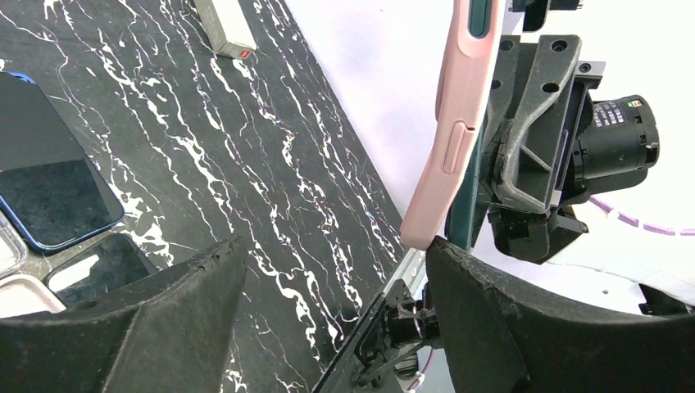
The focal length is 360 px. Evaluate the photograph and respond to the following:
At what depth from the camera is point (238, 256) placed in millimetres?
136

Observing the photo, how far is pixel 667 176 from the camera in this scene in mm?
563

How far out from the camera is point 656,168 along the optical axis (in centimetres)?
56.3

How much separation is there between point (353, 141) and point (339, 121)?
0.158 feet

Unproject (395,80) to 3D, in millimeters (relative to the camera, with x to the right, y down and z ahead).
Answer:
(108, -238, 706)

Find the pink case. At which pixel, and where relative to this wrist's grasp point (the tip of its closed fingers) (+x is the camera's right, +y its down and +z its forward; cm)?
(457, 123), offset (3.6, -4.0, -4.8)

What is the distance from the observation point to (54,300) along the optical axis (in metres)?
0.249

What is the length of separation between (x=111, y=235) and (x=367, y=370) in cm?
35.6

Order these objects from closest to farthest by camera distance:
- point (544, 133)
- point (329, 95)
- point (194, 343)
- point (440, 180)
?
point (194, 343) < point (440, 180) < point (544, 133) < point (329, 95)

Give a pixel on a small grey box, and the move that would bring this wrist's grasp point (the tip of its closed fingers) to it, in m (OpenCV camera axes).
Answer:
(225, 29), offset (-0.155, -0.251, 0.330)

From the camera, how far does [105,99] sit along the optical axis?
342mm

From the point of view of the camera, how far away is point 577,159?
0.261 meters

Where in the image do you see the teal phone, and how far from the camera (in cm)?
(470, 192), 12.0 cm

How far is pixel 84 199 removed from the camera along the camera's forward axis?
0.289 metres

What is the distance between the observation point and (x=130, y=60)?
38.1cm

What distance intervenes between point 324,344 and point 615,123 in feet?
1.243

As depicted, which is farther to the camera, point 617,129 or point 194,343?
point 617,129

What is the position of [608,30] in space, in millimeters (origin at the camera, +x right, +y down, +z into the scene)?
(410, -260, 536)

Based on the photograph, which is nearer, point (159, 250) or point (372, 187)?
point (159, 250)

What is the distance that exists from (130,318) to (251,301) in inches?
13.29
